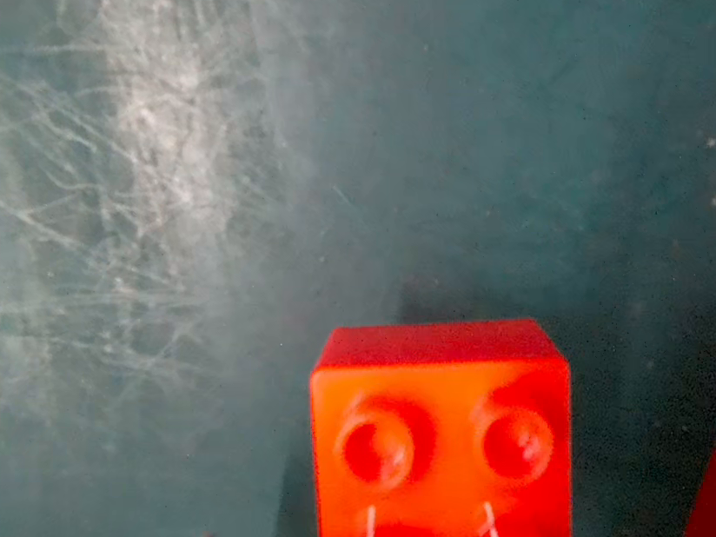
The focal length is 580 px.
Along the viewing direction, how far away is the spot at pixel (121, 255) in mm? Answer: About 114mm.
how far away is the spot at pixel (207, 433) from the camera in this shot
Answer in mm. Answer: About 118mm.
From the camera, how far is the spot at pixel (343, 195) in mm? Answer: About 110mm.
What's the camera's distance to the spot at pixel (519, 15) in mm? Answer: About 103mm.
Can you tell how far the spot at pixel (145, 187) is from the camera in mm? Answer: About 112mm.
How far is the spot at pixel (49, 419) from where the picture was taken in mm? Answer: About 120mm.
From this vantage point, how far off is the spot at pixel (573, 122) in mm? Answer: About 105mm.
